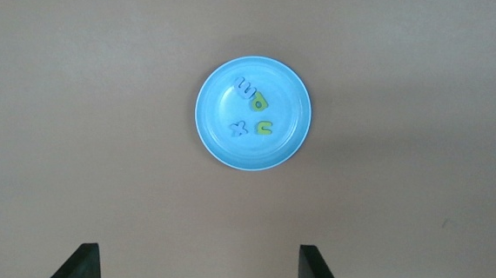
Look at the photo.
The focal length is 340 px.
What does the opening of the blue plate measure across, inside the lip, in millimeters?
188
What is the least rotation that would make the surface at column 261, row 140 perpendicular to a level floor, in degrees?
89
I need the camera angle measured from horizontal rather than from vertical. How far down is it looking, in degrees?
78
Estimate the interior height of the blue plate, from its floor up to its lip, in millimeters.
21
